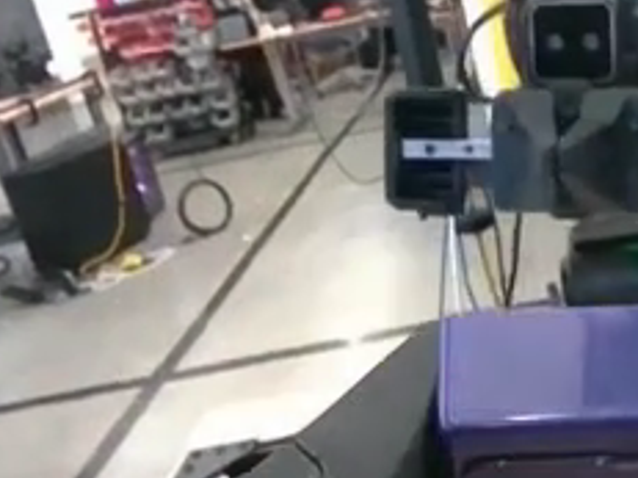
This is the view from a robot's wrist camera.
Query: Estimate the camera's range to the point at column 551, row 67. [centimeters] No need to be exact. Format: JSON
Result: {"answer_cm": 43}
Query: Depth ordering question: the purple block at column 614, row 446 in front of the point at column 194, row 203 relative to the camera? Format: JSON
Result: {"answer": true}
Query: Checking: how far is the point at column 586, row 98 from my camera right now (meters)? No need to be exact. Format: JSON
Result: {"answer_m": 0.41}
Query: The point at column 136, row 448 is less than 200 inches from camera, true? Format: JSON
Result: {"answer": true}
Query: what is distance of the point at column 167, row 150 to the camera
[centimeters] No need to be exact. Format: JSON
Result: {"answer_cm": 547}
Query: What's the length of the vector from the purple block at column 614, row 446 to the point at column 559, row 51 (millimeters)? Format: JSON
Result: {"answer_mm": 388}
